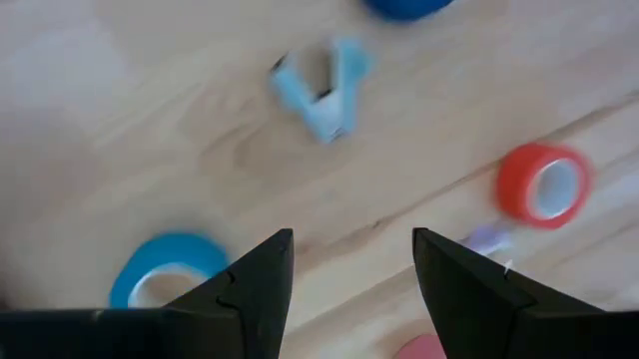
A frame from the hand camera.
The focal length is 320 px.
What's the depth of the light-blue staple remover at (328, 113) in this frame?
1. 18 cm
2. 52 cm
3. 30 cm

1

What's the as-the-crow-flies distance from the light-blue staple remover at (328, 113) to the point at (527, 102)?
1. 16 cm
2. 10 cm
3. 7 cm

1

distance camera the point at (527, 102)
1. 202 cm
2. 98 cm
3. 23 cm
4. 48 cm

3

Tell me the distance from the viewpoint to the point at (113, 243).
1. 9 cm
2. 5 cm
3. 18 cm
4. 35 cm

3

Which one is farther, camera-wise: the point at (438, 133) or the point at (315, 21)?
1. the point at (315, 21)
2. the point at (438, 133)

2

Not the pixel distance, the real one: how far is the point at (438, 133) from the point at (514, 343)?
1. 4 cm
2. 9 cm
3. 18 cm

3

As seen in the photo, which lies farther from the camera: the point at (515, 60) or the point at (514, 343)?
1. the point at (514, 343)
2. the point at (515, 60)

2

